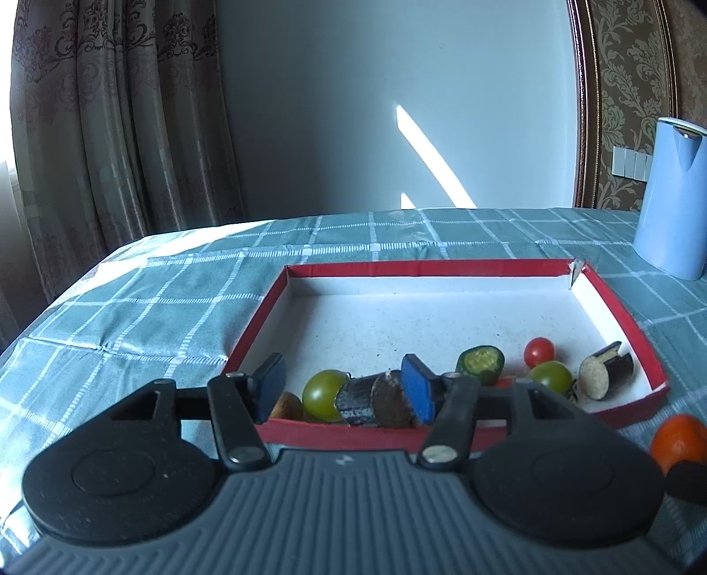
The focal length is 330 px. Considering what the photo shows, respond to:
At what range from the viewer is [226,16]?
2.958 ft

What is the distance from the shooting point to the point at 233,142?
1153mm

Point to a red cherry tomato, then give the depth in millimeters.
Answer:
(538, 350), 207 millimeters

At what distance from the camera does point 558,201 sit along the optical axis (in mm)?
892

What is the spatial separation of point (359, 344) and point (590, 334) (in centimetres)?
21.3

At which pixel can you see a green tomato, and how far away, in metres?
(324,393), 0.186 metres

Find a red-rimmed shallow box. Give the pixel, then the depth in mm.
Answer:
(619, 309), 215 mm

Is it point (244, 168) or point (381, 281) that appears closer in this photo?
point (381, 281)

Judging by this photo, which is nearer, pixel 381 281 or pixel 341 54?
pixel 381 281

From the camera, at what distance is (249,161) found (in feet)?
3.863

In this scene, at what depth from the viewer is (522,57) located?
724 mm

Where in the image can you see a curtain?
[110,132]

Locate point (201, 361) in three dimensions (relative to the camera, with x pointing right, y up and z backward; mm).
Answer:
(-122, -70, -259)

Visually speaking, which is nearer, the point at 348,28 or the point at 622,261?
the point at 622,261

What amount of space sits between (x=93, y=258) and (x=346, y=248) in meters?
0.722

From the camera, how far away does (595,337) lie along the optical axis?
0.759 ft

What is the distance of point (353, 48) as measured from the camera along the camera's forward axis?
884 mm

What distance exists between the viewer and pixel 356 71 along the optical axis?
92.1 cm

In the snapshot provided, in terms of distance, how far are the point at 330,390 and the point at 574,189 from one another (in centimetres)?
97.4

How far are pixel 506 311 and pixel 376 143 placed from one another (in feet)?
2.905

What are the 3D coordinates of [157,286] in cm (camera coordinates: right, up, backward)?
(-25.1, -0.8, -39.2)

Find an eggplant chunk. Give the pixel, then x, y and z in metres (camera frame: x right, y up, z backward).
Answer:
(376, 398), at (0.017, -0.061, -0.163)
